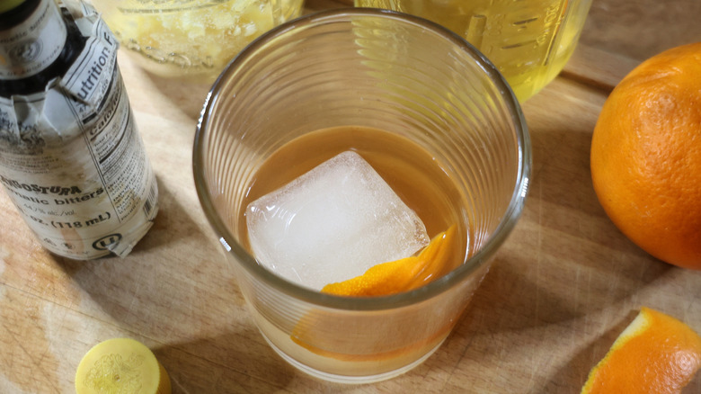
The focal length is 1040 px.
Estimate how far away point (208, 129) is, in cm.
27.7
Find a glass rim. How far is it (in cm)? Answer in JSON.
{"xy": [389, 299], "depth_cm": 25.3}
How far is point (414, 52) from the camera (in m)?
0.308
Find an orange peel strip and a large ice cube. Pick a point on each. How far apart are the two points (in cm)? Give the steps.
Orange peel strip: pixel (398, 272), depth: about 28.9 cm
Large ice cube: pixel (332, 223), depth: about 31.1 cm
Difference across the image: about 2.3 cm
Depth difference = 31.1 - 28.9 = 2.2 cm
Distance = sqrt(difference across the image^2 + depth difference^2) = sqrt(2.3^2 + 2.2^2) = 3.2 cm
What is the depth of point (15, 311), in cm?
32.2
